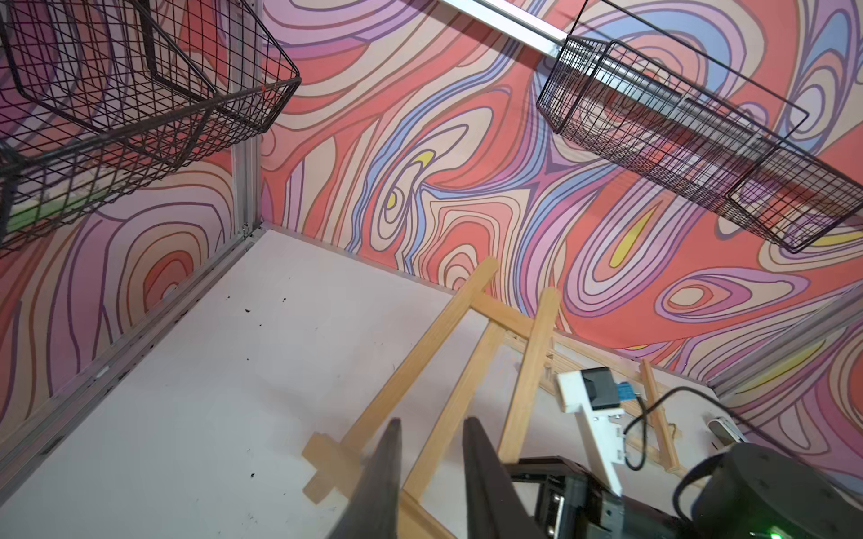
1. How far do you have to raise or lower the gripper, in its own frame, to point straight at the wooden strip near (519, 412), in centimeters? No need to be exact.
You'd move 15 cm down.
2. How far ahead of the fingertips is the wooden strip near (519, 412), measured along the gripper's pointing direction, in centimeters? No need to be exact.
Around 13 cm to go.
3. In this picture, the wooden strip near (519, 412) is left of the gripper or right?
Hmm, right.
